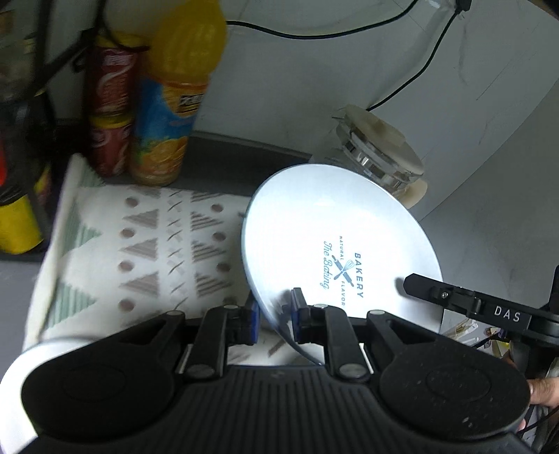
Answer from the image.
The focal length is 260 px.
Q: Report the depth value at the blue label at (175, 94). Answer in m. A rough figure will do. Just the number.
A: 0.24
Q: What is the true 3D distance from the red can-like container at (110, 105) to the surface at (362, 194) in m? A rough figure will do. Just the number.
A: 0.30
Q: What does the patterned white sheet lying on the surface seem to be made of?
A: Fabric, like a cloth
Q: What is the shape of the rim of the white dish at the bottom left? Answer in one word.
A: Round
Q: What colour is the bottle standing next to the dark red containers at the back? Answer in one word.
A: Yellow
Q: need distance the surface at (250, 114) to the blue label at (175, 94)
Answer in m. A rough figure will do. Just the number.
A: 0.18
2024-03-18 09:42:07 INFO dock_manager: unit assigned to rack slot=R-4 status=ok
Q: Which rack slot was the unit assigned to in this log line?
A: The unit was assigned to rack slot R-4.
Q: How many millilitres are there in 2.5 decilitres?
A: 250 millilitres
